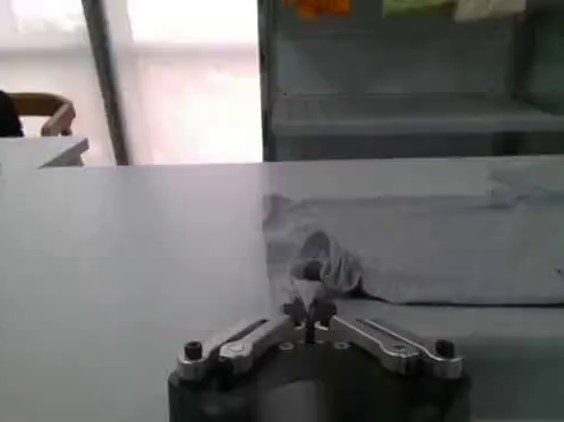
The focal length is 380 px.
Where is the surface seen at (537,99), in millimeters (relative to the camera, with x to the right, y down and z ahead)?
(886, -389, 1306)

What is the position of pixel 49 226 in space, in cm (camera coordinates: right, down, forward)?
(-26.3, 1.8, 42.7)

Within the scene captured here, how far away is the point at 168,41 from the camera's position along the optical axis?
5.070 ft

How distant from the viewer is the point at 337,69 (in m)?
1.380

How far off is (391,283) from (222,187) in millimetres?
285

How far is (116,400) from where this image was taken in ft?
0.735

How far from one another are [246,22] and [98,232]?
132.4cm

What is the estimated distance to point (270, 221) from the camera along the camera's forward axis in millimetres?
420

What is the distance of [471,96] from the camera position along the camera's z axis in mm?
1359

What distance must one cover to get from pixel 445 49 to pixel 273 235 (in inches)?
50.59

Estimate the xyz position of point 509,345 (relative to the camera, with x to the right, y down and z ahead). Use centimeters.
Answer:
(15.4, 9.1, 25.3)

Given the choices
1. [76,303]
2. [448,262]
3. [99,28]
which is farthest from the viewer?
[99,28]

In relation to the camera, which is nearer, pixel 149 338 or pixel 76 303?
pixel 149 338

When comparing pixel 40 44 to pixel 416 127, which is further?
pixel 40 44

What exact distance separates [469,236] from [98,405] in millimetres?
353

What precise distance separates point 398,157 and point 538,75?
53.8cm

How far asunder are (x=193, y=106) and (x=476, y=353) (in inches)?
62.59

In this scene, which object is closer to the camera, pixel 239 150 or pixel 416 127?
pixel 416 127

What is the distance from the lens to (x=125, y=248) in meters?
0.383

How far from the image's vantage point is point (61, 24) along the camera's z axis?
153.9cm

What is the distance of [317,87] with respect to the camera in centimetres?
141.0

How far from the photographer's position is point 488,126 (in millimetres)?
1114

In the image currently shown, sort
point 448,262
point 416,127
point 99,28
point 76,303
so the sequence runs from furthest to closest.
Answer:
point 99,28
point 416,127
point 448,262
point 76,303
